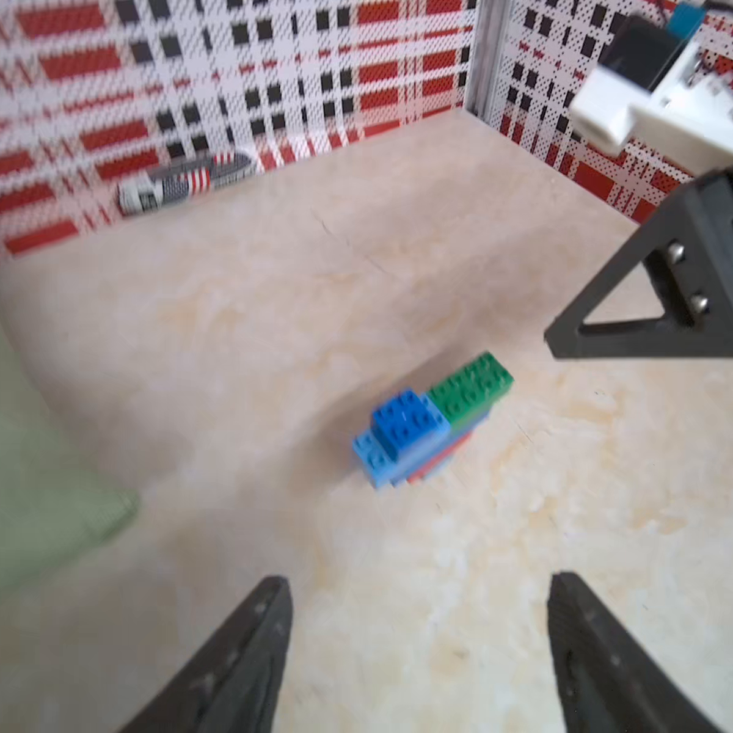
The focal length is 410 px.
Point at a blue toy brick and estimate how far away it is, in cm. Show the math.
Pixel: (408, 421)
Opposite edges: (379, 442), (434, 407)
Size in the image = √((434 − 379)² + (442 − 407)²) = 65 px
Real size ≈ 4.2 cm
Depth = focal length × real size / size in the image = 410 × 4.2 / 65 = 26.5 cm
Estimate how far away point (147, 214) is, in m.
0.484
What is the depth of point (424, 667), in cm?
27.3
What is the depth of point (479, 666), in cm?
27.7
